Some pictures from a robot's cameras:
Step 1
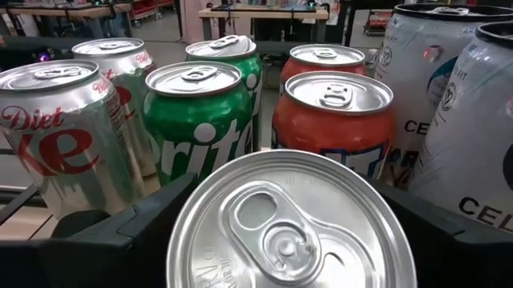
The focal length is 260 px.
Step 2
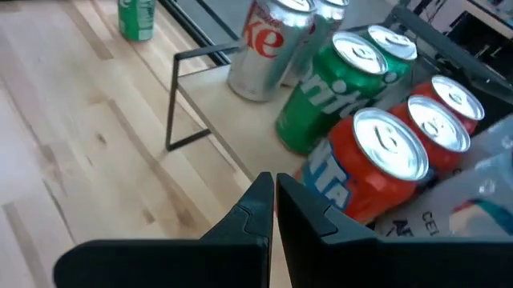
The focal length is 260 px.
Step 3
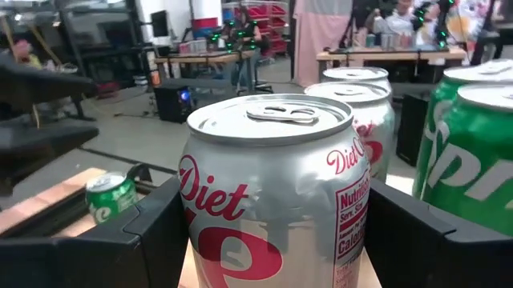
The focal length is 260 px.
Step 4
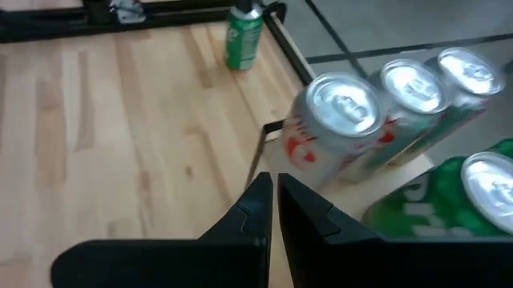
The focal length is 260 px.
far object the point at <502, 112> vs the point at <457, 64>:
point at <502, 112>
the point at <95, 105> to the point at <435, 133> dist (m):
0.503
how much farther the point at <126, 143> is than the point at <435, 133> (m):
0.187
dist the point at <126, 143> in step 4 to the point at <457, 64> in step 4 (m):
0.443
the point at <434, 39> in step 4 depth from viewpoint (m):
2.248
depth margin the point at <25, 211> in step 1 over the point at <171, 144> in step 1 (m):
0.269
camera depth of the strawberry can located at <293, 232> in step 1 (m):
0.064
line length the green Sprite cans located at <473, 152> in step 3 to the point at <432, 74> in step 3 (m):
2.760
